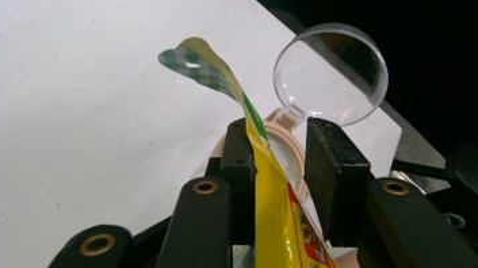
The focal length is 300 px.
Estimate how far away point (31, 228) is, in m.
0.219
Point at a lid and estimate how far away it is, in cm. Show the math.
Location: (331, 69)
Endpoints: (276, 65), (387, 80)
Apparent size = √((387 − 276)² + (80 − 65)²) = 112 px
True size ≈ 7.6 cm
Depth = focal length × true size ÷ apparent size = 300 × 7.6 ÷ 112 = 20.4 cm
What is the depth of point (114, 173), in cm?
26.1
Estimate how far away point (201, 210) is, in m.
0.065
